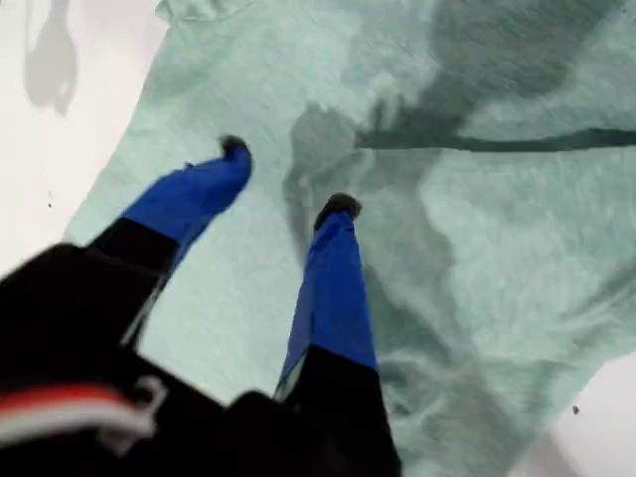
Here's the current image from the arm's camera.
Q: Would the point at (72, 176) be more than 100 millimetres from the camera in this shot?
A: yep
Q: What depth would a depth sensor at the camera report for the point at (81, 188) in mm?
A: 298 millimetres
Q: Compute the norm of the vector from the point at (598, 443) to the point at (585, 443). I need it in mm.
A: 4 millimetres
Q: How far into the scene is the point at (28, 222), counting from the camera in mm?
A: 344 millimetres
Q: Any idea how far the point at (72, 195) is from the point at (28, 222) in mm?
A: 64 millimetres
